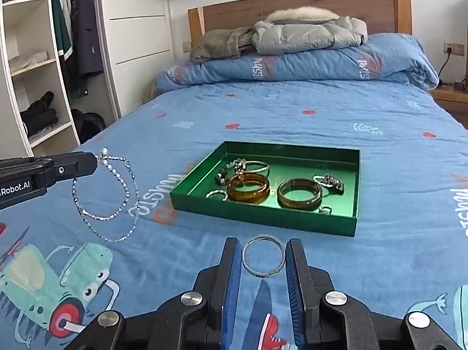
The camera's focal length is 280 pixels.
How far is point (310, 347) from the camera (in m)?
0.062
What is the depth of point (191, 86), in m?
1.516
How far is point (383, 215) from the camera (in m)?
0.399
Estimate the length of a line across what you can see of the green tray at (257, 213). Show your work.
Real size: about 31.1 cm
Edges: (189, 172), (357, 193)
Size in pixels = sqrt((357 - 189)^2 + (193 - 172)^2) = 169 px
